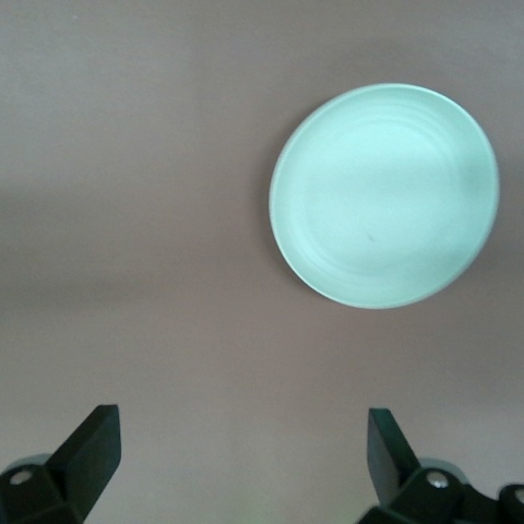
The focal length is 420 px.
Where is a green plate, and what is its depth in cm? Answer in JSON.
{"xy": [384, 195], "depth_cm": 43.7}
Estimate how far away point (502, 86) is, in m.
0.404
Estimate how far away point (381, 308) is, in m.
0.460
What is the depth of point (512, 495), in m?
0.098
